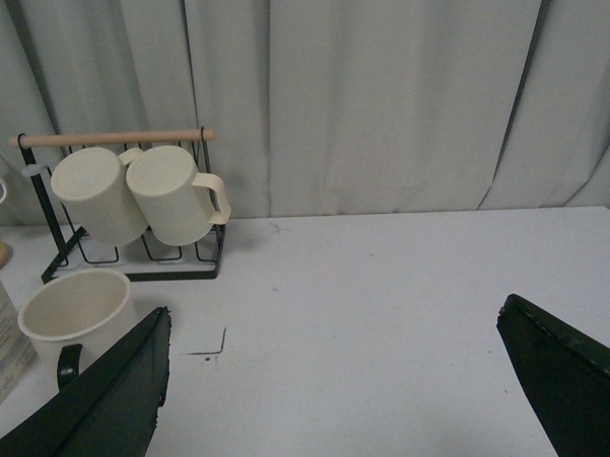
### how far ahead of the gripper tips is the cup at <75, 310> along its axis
Around 0.228 metres forward.

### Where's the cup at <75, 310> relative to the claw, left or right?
Left, that's it.

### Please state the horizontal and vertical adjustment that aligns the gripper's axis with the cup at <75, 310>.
It's 0.221 metres left and 0.214 metres down in the gripper's frame.

